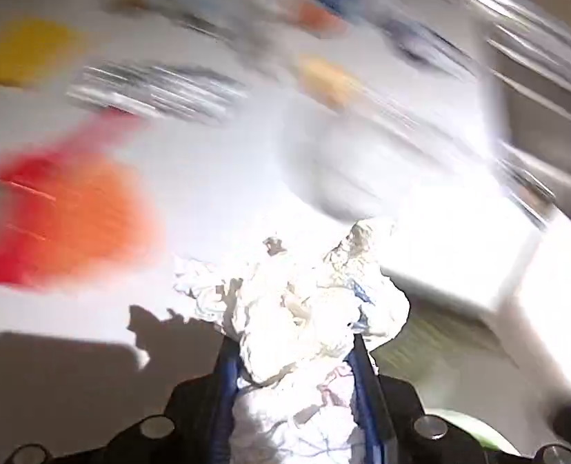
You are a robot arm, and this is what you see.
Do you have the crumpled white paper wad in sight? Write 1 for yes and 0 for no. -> 1
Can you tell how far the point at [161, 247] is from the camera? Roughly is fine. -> 10 in.
